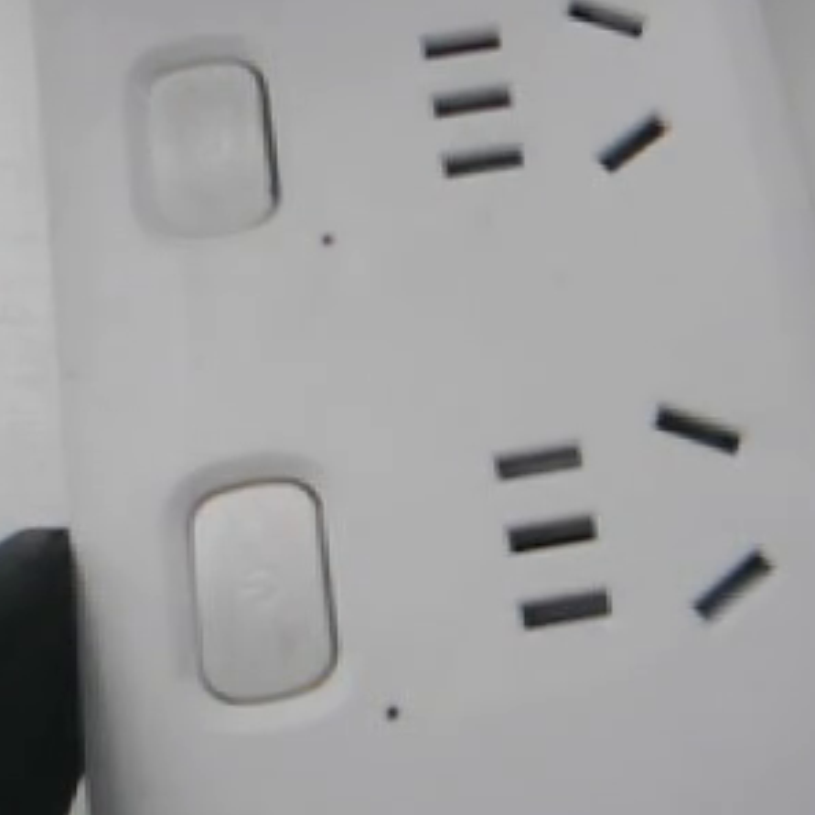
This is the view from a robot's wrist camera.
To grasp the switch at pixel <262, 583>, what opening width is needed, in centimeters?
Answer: approximately 1.1 centimeters
